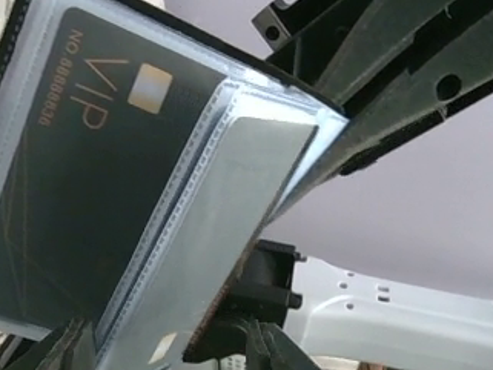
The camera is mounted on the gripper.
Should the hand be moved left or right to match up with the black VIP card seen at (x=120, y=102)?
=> Left
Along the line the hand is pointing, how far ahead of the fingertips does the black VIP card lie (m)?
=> 0.049 m
